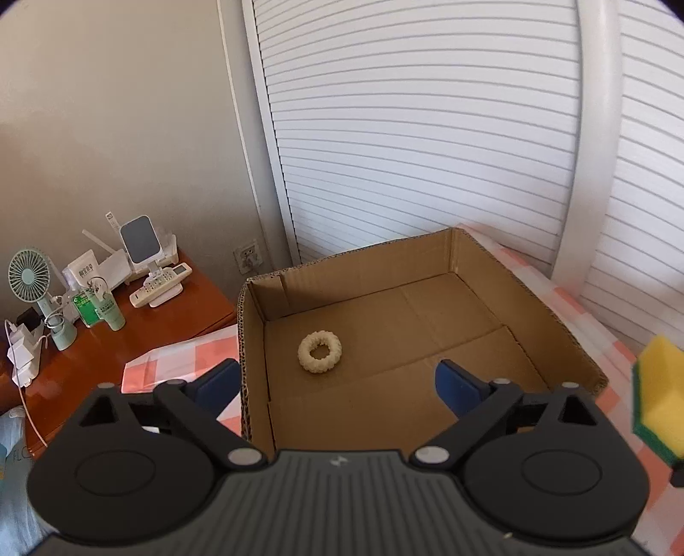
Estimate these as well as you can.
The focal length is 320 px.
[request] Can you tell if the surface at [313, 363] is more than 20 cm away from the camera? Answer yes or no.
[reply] yes
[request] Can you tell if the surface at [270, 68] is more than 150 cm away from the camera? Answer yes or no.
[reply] no
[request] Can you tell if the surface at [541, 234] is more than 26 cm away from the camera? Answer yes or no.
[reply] yes
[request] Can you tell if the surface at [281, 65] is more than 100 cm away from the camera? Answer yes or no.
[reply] no
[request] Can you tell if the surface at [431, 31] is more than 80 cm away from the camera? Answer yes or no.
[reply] no
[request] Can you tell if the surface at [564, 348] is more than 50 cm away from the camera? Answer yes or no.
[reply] no
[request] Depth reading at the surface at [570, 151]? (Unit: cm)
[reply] about 30.0 cm
